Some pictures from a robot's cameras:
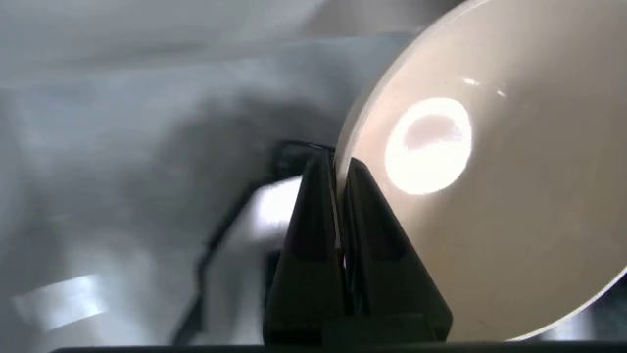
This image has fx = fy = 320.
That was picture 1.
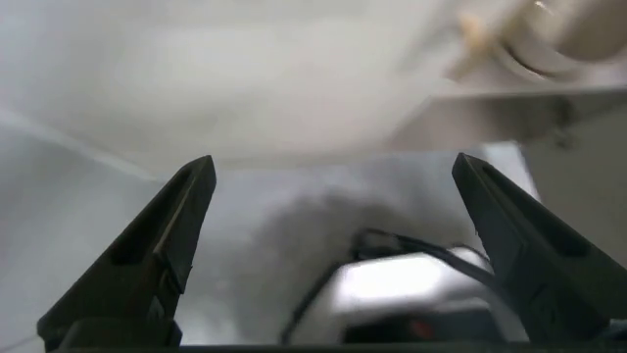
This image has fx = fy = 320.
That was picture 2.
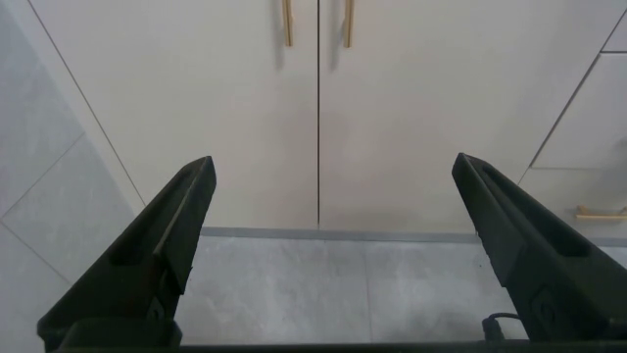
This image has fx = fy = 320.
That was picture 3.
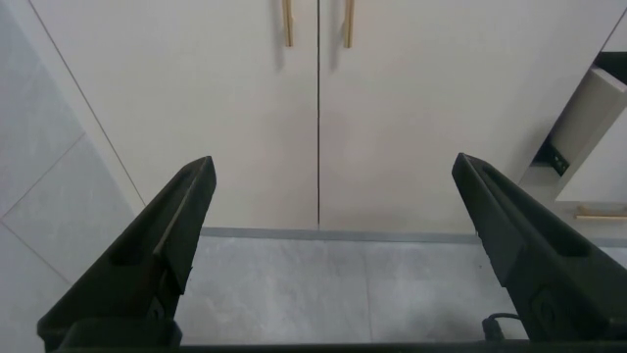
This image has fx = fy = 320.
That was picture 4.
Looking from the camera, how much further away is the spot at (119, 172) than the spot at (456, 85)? 6.4 inches
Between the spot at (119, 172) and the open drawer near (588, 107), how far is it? 32.3 inches
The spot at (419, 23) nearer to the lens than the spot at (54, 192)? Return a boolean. True
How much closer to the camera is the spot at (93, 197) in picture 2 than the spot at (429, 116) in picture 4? 2.9 inches
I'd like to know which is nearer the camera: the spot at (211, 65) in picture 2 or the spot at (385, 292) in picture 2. The spot at (211, 65) in picture 2
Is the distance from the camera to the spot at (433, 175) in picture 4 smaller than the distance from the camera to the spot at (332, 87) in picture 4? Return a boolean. False
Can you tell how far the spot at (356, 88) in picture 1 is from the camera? 27.4 inches
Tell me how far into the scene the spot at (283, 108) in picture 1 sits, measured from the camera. 25.8 inches
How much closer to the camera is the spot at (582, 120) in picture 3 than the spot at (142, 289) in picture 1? 5.1 inches
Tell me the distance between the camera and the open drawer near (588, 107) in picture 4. 18.3 inches
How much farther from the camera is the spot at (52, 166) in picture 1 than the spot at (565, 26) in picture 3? 5.2 inches
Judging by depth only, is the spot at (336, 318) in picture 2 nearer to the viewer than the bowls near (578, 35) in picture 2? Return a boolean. False
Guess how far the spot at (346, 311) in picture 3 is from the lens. 28.8 inches
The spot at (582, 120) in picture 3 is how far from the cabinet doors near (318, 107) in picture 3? 17.0 inches
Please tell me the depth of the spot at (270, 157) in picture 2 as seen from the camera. 18.8 inches
